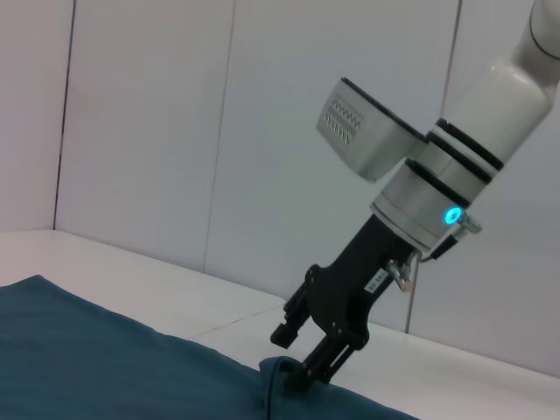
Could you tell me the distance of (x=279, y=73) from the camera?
904 mm

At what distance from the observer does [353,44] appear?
841 millimetres

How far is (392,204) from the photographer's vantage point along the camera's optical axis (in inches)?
17.35

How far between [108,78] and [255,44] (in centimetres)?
33.5

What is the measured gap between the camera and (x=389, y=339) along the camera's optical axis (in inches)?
30.04

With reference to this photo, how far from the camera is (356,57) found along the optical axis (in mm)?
839

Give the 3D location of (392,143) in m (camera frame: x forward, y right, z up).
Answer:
(0.416, 0.092, 0.054)

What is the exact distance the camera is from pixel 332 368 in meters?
0.495

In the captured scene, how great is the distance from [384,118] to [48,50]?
0.886 meters

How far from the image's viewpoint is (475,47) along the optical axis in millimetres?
755

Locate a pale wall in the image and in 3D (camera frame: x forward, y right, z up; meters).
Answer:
[176,132], at (1.010, -0.186, 0.154)

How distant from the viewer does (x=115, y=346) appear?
58.1 centimetres

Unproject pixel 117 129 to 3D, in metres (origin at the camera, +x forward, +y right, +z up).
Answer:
(1.074, -0.314, 0.170)

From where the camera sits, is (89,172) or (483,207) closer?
(483,207)

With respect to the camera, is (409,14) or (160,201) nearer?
(409,14)

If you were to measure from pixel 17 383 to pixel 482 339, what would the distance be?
59.2cm

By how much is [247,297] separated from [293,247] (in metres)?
0.116

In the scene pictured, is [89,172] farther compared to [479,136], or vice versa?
[89,172]
